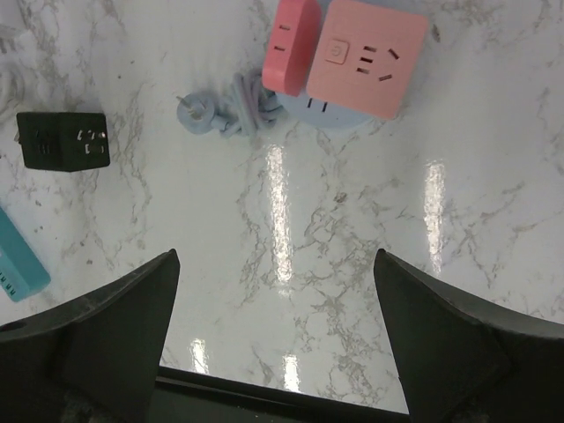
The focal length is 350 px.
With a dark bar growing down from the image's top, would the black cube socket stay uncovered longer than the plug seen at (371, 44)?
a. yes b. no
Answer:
a.
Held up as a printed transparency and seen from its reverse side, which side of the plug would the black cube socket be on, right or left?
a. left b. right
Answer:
b.
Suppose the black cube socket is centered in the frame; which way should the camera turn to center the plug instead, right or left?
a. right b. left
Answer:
a.
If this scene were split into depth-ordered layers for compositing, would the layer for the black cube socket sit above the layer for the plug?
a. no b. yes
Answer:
a.
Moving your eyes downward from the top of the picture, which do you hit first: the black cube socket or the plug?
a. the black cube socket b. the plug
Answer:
b.
